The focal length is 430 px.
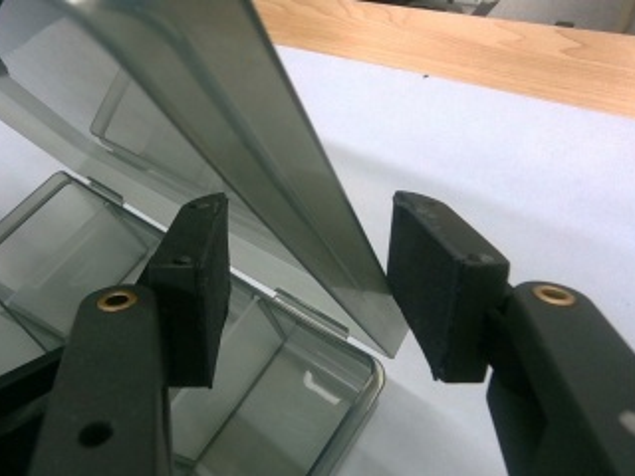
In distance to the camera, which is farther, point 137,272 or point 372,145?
point 372,145

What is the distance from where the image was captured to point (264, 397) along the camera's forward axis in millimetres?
175

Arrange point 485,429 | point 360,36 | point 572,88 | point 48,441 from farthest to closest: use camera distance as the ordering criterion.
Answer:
point 360,36
point 572,88
point 485,429
point 48,441

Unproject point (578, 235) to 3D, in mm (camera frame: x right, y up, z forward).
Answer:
(111, 1, 194)

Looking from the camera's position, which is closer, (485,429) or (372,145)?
(485,429)

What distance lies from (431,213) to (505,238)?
0.12m

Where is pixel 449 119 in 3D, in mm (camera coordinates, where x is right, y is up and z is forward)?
(73, 66, 247)

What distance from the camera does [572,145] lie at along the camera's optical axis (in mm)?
222

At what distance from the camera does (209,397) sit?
156 mm

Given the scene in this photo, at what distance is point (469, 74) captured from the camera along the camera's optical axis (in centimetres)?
29.9

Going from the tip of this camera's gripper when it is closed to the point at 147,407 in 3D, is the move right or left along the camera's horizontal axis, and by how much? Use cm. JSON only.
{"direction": "left", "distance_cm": 1.9}

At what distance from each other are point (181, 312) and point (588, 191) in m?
0.20

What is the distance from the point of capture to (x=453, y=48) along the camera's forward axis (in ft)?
1.04

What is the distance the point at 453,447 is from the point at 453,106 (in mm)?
180

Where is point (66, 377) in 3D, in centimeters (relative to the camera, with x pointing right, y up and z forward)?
(-3.4, -1.9, 5.5)

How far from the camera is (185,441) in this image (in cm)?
15.4

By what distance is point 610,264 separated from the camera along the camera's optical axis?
0.18 metres

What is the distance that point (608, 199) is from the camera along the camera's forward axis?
0.20m

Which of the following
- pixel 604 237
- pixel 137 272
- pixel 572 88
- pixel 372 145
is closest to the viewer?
pixel 604 237

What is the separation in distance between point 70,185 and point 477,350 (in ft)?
0.72

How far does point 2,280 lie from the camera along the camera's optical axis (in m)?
0.21

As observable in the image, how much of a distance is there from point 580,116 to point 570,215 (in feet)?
0.21

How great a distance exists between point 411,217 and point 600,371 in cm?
4.8

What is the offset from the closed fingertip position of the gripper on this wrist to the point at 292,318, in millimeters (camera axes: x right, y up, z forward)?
(-8, -22, 41)

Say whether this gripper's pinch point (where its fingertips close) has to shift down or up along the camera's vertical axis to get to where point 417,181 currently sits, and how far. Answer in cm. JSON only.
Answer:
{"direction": "up", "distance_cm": 3.6}

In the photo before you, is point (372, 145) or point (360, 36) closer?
point (372, 145)

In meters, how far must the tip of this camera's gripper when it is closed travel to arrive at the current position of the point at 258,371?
0.09
